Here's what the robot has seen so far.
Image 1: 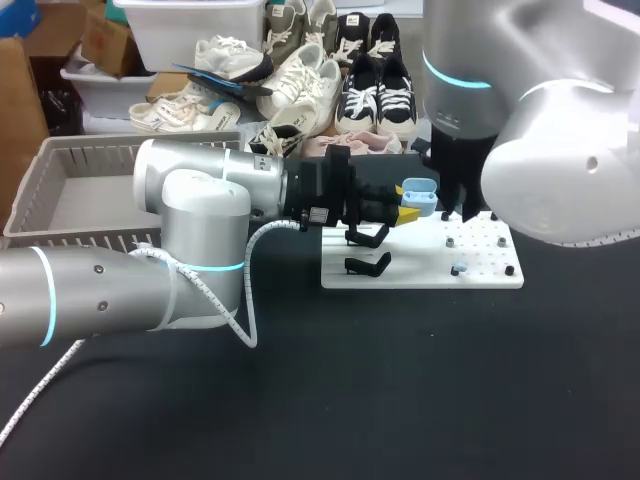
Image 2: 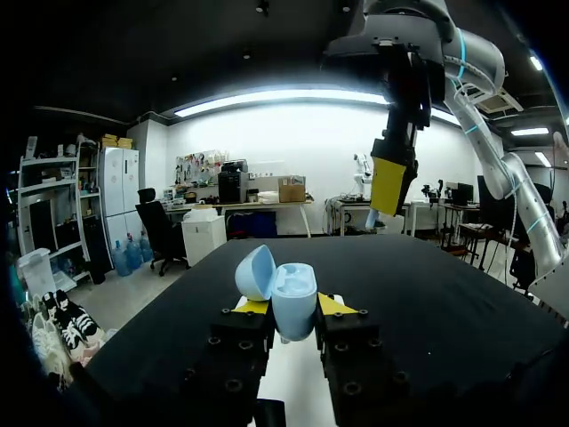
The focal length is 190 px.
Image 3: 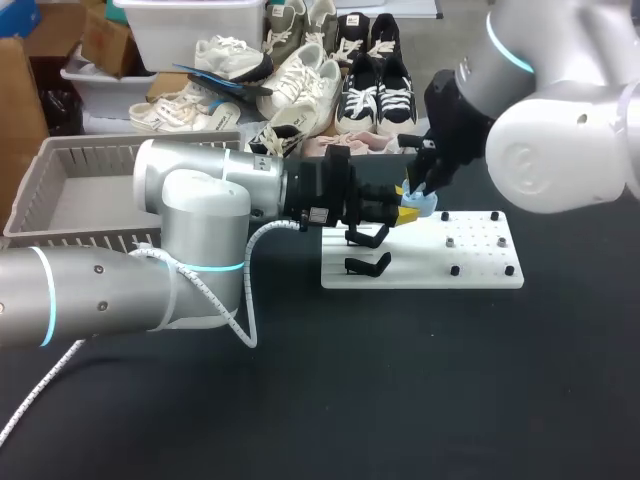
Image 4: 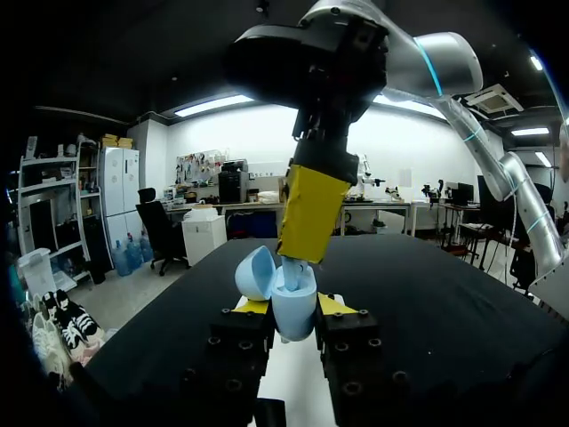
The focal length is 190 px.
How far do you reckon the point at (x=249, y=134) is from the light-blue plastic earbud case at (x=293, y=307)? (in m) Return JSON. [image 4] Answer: {"estimate_m": 3.35}
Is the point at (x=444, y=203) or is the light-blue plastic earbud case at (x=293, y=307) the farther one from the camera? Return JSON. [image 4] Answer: {"estimate": "point at (x=444, y=203)"}
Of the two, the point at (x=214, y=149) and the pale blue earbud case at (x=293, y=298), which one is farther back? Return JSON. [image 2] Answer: {"estimate": "point at (x=214, y=149)"}
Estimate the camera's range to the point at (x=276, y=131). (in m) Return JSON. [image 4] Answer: {"estimate_m": 2.90}
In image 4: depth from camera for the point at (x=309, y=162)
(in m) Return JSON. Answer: {"estimate_m": 0.07}
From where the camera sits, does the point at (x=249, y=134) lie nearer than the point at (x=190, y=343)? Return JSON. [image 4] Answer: {"estimate": false}
